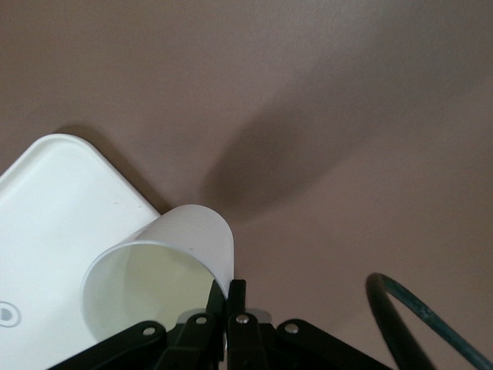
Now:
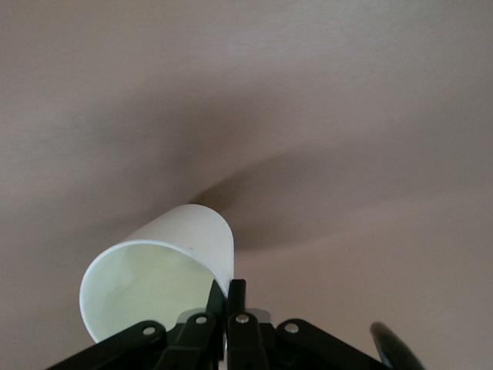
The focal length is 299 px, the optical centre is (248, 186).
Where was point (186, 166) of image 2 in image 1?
[405, 64]
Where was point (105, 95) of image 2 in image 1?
[320, 28]
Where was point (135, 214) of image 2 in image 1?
[366, 134]
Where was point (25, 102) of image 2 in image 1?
[251, 66]
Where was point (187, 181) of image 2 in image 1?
[409, 80]
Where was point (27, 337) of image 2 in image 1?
[285, 305]
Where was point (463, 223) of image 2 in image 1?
out of view
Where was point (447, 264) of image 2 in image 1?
out of view
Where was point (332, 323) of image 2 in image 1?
out of view
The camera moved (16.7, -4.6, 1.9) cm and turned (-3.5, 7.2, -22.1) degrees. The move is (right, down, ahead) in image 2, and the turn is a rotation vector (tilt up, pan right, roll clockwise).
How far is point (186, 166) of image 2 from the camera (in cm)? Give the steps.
Same point in image 1: (405, 64)
Lens distortion: small
Without the rotation = (405, 64) rotated by (3.5, -7.2, 22.1) degrees = (398, 110)
Parallax in x = 398 - 186 = 212 px
Pixels from centre = 398 - 248 = 150 px
Depth = (focal length * move right - pixels from centre * move ahead) / parallax = (299 * 16.7 - 150 * 1.9) / 212 = (4993.3 - 285) / 212 = 4708.3 / 212 = 22.2 cm
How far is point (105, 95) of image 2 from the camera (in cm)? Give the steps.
Same point in image 1: (320, 28)
Lens distortion: small
Without the rotation = (320, 28) rotated by (3.5, -7.2, 22.1) degrees = (341, 42)
Parallax in x = 341 - 105 = 236 px
Pixels from centre = 341 - 248 = 93 px
Depth = (focal length * move right - pixels from centre * move ahead) / parallax = (299 * 16.7 - 93 * 1.9) / 236 = (4993.3 - 176.7) / 236 = 4816.6 / 236 = 20.4 cm
